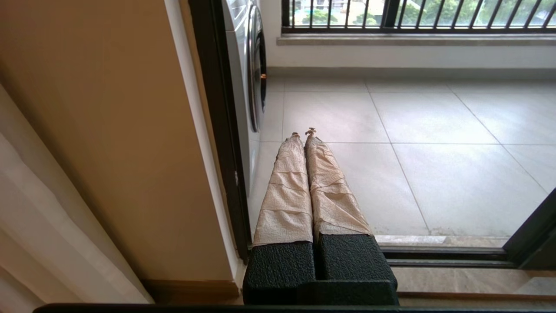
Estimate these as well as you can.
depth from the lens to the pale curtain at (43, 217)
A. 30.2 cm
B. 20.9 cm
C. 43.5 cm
C
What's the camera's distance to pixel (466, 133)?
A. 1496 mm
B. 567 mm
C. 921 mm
A
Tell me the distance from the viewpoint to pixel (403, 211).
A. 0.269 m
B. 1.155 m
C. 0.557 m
B
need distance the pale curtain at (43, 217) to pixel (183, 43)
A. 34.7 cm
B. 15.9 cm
A
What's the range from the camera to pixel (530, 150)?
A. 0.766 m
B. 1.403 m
B
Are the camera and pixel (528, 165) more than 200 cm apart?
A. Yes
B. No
B
